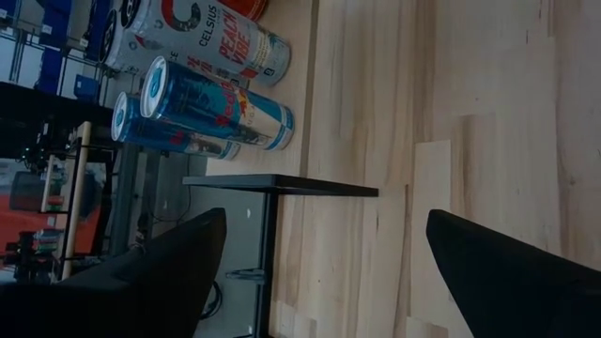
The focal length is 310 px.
In order to be centred horizontally, the white can at pixel (194, 26) would have to be shifted to the right.
The way the white can at pixel (194, 26) must go, vertically in the frame, to land at the blue can at pixel (201, 104) is down.
For it to be horizontally centred in the picture, the blue can at pixel (201, 104) would have to travel to the right.
